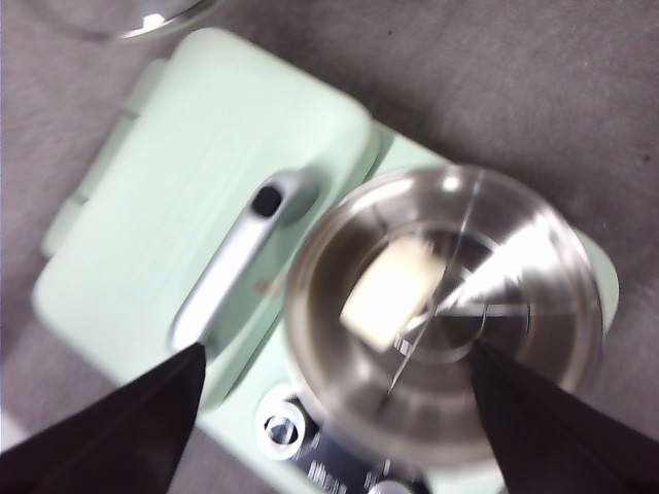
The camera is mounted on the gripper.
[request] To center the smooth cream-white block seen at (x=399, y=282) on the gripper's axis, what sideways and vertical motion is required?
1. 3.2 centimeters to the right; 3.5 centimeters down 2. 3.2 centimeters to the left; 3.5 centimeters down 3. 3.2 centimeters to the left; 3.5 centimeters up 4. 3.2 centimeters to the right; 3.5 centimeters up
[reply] 1.
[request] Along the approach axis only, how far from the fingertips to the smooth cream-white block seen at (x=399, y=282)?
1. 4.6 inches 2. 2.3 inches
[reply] 1.
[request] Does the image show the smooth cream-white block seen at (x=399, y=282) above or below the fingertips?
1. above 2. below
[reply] 1.
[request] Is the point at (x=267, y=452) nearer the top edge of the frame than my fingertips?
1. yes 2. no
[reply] 2.
